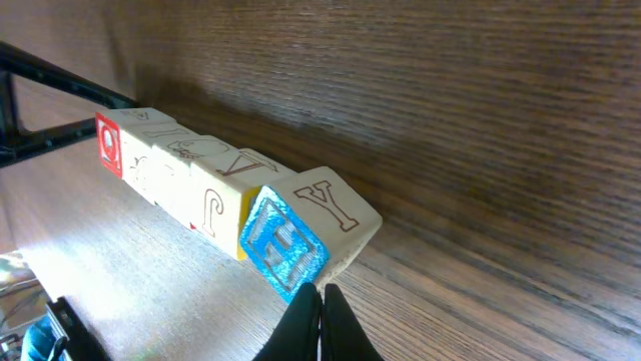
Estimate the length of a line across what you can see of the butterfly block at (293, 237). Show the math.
True span ≈ 4.1 cm
Opposite edges: (260, 270), (347, 184)
Span in the image = √((347 - 260)² + (270 - 184)²) = 122 px
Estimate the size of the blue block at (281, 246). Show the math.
True span ≈ 3.0 cm
Opposite edges: (250, 211), (312, 281)
Span in the image = √((312 - 250)² + (281 - 211)²) = 94 px
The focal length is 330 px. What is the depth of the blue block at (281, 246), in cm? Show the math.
Distance from the camera = focal length · true span / span in the image = 330 · 3.0 / 94 = 10.5 cm
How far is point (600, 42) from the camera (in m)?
0.07
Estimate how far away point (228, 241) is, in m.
0.12
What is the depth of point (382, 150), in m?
0.11
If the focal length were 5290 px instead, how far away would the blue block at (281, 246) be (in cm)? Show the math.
Distance from the camera = focal length · true span / span in the image = 5290 · 3.0 / 94 = 168.8 cm
